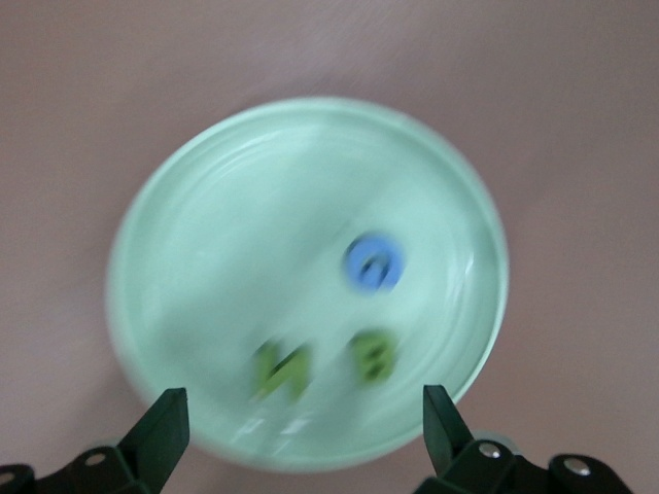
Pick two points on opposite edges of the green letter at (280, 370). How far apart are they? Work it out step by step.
Physical span ≈ 3.0 cm
Endpoints: (256, 368), (308, 373)
Span in pixels = √((308 - 256)² + (373 - 368)²) = 52 px
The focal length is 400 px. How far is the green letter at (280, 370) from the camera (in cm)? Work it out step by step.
Depth = focal length × physical span / span in pixels = 400 × 3.0 / 52 = 23.1 cm
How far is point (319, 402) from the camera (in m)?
0.239
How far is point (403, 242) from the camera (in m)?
0.220
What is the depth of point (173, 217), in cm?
19.9
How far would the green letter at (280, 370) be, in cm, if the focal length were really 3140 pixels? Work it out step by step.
Depth = focal length × physical span / span in pixels = 3140 × 3.0 / 52 = 181.2 cm
